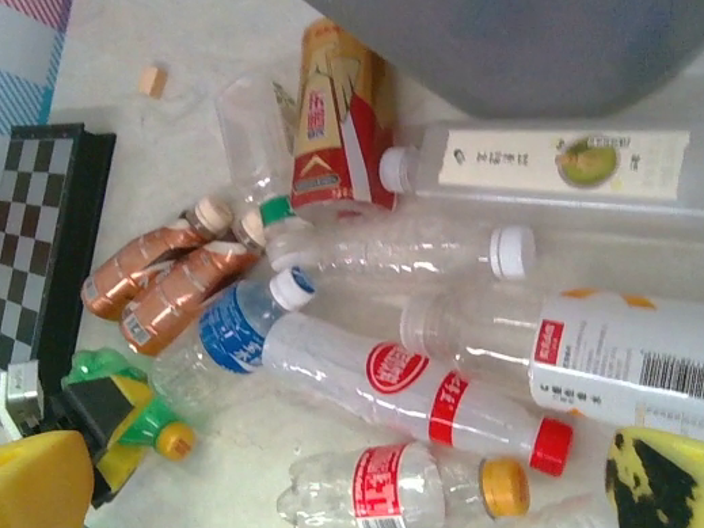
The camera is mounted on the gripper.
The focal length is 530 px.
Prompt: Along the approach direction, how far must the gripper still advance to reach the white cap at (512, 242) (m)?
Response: ~0.21 metres

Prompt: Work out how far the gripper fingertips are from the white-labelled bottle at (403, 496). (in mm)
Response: ~237 millimetres

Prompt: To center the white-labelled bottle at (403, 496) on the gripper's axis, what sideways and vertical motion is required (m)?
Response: right 0.04 metres, down 0.18 metres

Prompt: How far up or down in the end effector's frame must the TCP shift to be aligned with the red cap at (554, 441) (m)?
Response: down 0.15 metres

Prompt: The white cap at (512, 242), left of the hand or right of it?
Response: right

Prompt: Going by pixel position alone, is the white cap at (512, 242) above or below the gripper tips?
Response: above

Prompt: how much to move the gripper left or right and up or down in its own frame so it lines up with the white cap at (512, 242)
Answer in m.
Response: right 0.10 metres, down 0.05 metres

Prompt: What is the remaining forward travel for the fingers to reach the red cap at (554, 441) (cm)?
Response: ~15 centimetres

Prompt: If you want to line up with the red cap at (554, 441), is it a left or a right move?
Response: right

